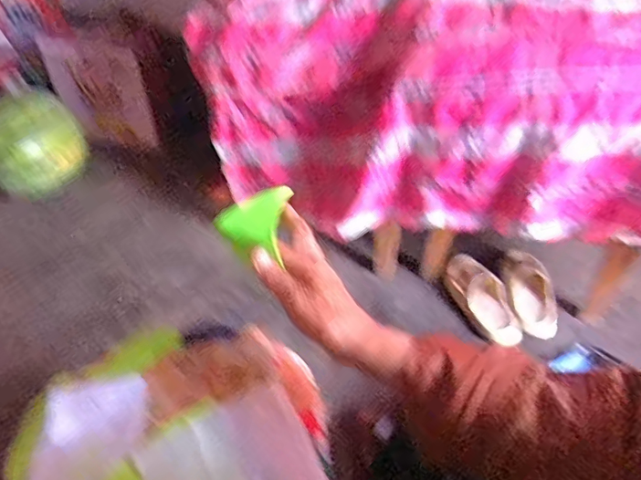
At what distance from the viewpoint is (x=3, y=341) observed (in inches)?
44.24

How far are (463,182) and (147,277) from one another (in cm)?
74.0

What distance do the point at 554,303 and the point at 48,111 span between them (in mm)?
1280

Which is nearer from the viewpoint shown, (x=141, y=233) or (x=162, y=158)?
(x=141, y=233)

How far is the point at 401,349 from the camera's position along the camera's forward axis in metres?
0.403

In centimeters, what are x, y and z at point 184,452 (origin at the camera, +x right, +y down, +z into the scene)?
(-12.0, 18.9, 46.6)

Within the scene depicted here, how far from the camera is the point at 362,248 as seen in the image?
1.223 meters

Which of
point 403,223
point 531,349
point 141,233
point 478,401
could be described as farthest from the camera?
point 141,233

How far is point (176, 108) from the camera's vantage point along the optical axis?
4.654 ft

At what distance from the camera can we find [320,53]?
0.887m

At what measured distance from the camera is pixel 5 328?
1139 millimetres

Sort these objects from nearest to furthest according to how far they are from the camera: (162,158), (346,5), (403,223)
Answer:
1. (346,5)
2. (403,223)
3. (162,158)

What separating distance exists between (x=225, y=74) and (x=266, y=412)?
668 millimetres

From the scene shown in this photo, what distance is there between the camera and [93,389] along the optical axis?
0.520 metres

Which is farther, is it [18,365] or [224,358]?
[18,365]

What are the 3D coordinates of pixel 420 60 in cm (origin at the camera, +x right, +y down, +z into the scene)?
(14.9, -26.8, 78.3)

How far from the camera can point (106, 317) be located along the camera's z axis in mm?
1138

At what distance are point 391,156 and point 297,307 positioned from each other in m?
0.519

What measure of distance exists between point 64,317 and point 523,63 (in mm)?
1028

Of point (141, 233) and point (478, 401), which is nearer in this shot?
point (478, 401)

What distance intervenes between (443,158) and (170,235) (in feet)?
2.344

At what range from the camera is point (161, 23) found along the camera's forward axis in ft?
4.314

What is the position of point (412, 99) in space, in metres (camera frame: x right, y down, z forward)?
(0.140, -0.215, 0.798)
